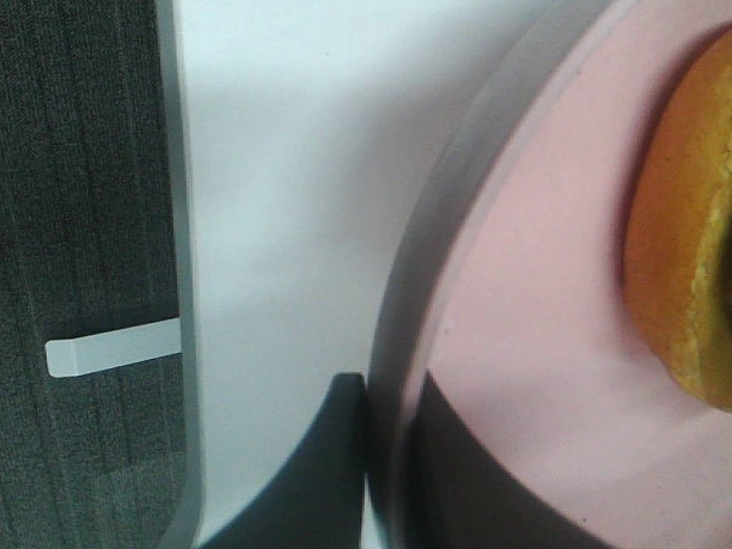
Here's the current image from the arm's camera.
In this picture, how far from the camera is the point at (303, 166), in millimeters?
163 mm
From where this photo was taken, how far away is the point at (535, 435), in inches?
5.6 in
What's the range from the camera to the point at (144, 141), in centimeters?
76.4 cm
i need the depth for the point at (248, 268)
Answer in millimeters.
167 mm
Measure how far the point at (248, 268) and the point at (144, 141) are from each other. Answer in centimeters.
66.9 cm
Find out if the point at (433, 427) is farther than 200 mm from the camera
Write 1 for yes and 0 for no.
0
